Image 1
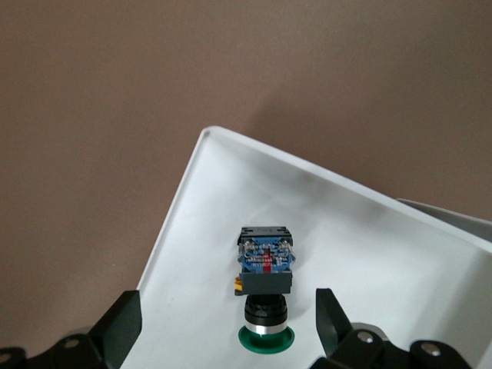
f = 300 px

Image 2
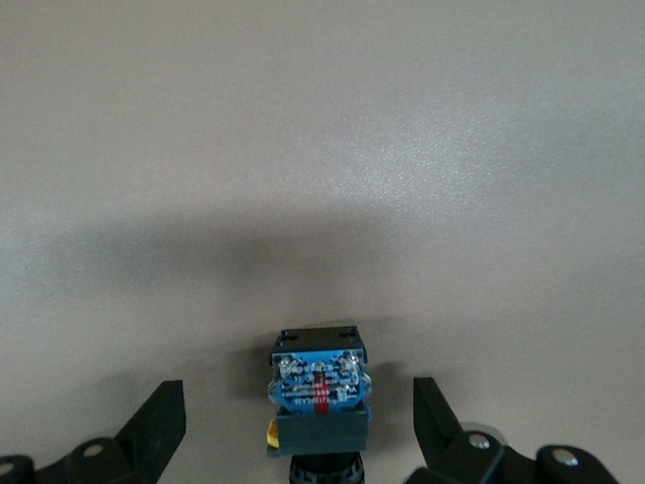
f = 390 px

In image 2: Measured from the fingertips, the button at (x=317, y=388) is 28mm away.
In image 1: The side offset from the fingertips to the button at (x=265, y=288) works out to 23mm to the right.
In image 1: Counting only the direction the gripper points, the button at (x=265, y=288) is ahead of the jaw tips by 34mm.
